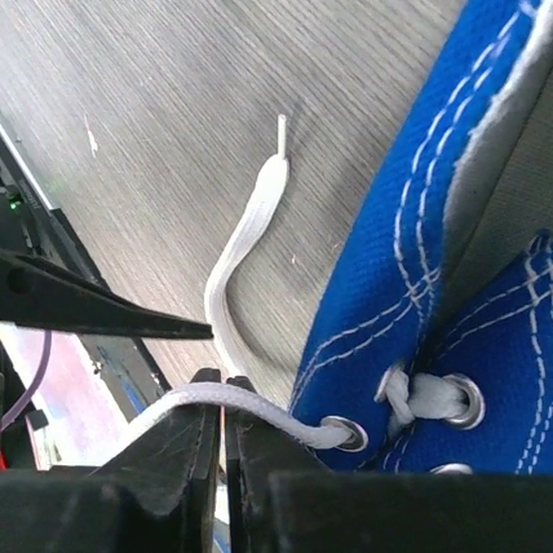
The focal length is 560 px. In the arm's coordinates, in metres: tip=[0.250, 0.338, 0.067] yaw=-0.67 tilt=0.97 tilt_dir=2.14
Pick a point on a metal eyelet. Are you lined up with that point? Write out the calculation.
Metal eyelet: pixel (357, 442)
Spot straight below the gripper: (364, 308)
Gap right in the picture ≈ 0.048 m
Gap up in the picture ≈ 0.019 m (as if seen from straight overhead; perspective puts the point's pixel below the landing spot)
Picture right, in the arm's axes = (cos(yaw), sin(yaw)) = (cos(-0.67), sin(-0.67)) = (0.784, -0.621)
Picture up, in the arm's axes = (-sin(yaw), cos(yaw)) = (0.621, 0.784)
Move = gap right × picture right + gap up × picture up = 0.048 × (0.784, -0.621) + 0.019 × (0.621, 0.784) = (0.049, -0.015) m
Target = tip + move = (0.250, 0.338) + (0.049, -0.015) = (0.299, 0.323) m
Distance to move = √(0.049² + (-0.015)²) = 0.051 m
Lined up (within 0.02 m)? 0.051 ≥ 0.02, so no
